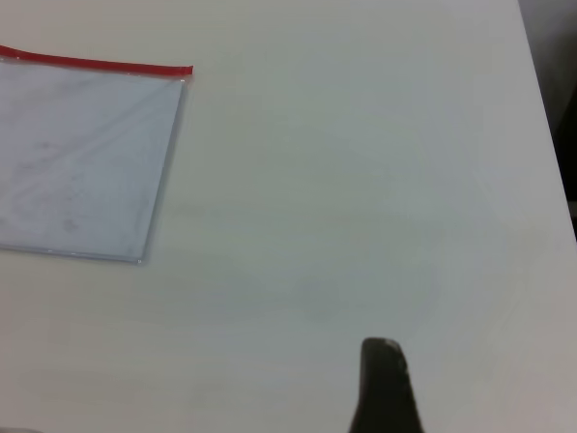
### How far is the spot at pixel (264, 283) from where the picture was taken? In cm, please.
50.5 centimetres

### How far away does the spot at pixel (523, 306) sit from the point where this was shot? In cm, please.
51.0 centimetres

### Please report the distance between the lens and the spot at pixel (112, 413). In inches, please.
17.4 inches

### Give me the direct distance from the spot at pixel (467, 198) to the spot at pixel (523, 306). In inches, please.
4.5 inches

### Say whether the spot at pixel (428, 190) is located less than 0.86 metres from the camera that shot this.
Yes

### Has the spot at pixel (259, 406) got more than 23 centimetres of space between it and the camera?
Yes

